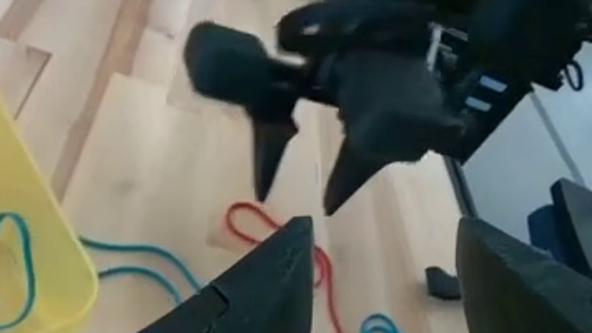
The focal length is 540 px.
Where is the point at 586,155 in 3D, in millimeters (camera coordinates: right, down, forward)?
(1432, -53, 2543)

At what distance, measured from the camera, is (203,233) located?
0.36m

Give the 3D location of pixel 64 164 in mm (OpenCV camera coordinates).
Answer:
(-146, -2, 354)

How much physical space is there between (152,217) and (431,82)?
0.637ft

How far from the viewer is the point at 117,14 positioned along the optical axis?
1.577 ft

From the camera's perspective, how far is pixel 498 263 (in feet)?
0.27

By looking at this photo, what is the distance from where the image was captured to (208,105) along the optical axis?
0.45 m

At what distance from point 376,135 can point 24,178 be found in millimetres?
172

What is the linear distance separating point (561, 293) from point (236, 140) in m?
0.37

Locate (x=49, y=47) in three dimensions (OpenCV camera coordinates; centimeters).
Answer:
(-18.6, -9.1, 42.0)

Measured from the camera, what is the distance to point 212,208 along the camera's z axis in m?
0.38

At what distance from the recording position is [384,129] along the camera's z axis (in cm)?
25.6

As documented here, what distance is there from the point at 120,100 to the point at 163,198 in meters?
0.09

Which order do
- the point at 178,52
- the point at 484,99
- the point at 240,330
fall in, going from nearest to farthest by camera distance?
the point at 240,330
the point at 178,52
the point at 484,99

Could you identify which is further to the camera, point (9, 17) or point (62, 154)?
point (9, 17)

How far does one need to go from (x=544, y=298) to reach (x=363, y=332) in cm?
30.1

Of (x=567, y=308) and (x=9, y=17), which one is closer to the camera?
(x=567, y=308)

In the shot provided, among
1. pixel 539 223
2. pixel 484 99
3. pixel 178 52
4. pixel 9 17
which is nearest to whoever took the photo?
pixel 9 17

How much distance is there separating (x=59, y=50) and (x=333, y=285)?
0.27 metres

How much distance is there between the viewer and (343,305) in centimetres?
36.5

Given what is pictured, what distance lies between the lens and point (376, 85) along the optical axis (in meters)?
0.26

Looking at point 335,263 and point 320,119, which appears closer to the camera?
point 335,263

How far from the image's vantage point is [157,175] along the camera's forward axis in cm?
37.7
